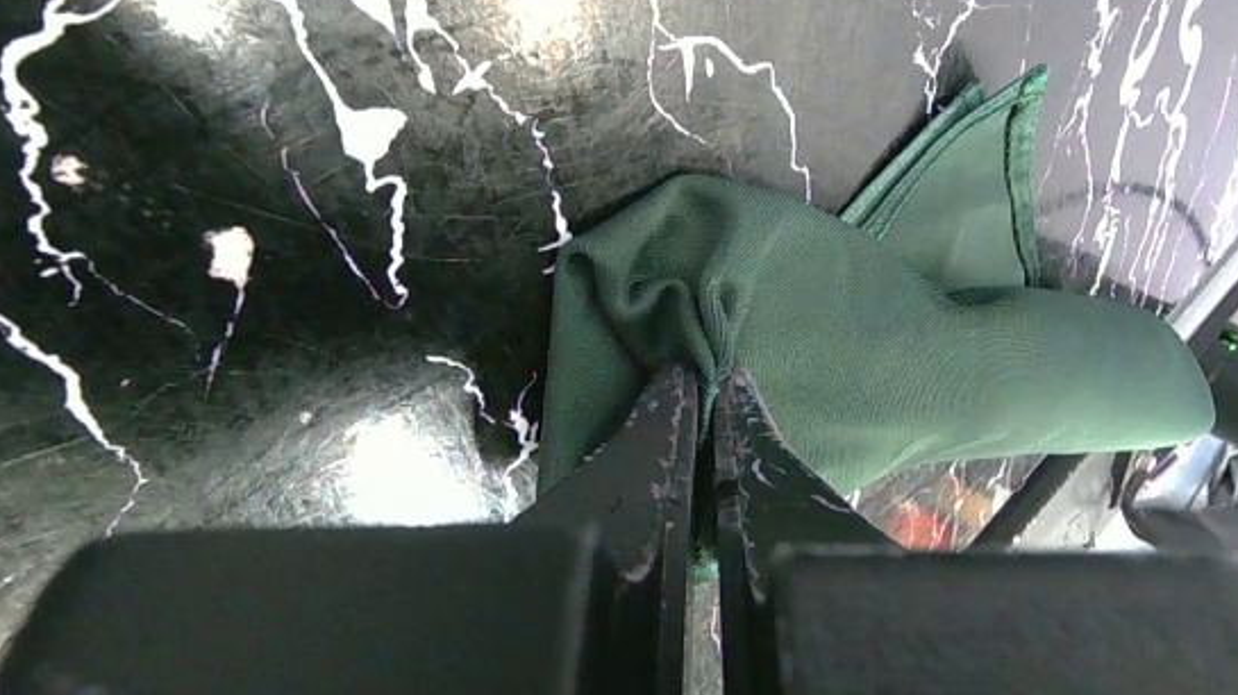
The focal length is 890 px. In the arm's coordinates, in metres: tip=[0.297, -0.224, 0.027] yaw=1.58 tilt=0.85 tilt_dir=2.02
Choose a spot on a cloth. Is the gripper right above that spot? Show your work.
Cloth: at (893, 332)
Spot straight below the gripper: (712, 382)
Error right in the picture ≈ 0.056 m
Error up in the picture ≈ -0.018 m (measured parallel to the ground, though from here the point appears above the landing spot)
Picture right, in the arm's axes = (cos(yaw), sin(yaw)) = (cos(1.58), sin(1.58)) = (-0.009, 1.000)
Picture up, in the arm's axes = (-sin(yaw), cos(yaw)) = (-1.000, -0.009)
Move = error right × picture right + error up × picture up = 0.056 × (-0.009, 1.000) + (-0.018) × (-1.000, -0.009) = (0.017, 0.056) m
New position = tip + move = (0.297, -0.224) + (0.017, 0.056) = (0.314, -0.168) m
Distance to move = √(0.017² + 0.056²) = 0.059 m
Lined up (within 0.02 m)? 0.059 ≥ 0.02, so no
